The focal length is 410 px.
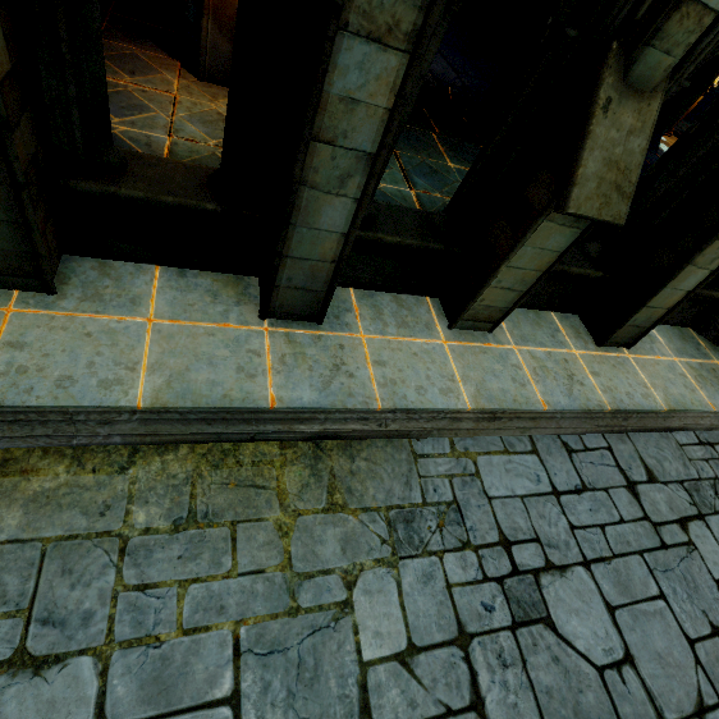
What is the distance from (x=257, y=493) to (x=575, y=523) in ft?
11.4

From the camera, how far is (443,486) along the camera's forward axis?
434 centimetres

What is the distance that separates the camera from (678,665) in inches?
164

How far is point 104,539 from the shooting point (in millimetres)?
3027

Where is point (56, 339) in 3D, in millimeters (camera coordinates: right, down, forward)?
(-2624, -176, 3425)

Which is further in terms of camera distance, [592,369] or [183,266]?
[592,369]

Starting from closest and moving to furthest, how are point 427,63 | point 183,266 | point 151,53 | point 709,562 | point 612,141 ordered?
point 427,63 < point 612,141 < point 183,266 < point 709,562 < point 151,53

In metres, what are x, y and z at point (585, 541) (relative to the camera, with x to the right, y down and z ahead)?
(2.40, 1.94, 4.59)

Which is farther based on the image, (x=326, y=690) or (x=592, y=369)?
(x=592, y=369)

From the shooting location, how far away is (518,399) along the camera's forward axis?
16.6 ft

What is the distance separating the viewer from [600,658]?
3.92 meters

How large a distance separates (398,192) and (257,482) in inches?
172

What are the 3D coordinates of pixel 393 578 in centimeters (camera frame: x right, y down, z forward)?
(28, 188, 364)

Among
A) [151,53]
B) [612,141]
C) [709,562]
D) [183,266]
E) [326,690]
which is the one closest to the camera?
[326,690]

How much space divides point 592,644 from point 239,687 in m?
3.17

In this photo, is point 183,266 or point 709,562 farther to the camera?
point 709,562

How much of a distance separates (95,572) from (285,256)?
2.91 metres

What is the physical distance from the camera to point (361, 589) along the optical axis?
11.5 ft

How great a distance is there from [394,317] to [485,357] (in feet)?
4.18

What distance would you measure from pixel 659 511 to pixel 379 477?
3674mm

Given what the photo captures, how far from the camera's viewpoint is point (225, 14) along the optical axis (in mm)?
5147

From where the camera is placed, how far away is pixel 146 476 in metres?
3.36

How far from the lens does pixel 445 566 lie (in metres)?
3.88
